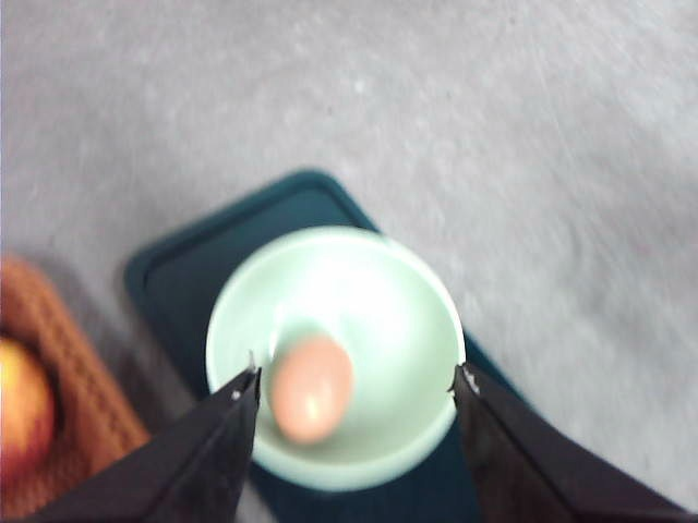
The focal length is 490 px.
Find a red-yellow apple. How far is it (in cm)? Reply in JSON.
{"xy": [27, 405], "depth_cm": 22.8}
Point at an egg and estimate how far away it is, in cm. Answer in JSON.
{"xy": [313, 376], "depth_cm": 28.6}
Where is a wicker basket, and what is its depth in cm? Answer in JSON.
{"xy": [100, 429], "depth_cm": 22.6}
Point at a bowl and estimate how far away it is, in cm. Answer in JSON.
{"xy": [347, 283], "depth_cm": 31.6}
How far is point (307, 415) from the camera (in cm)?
26.9
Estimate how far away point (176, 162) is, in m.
0.372
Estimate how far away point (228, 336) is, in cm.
26.7
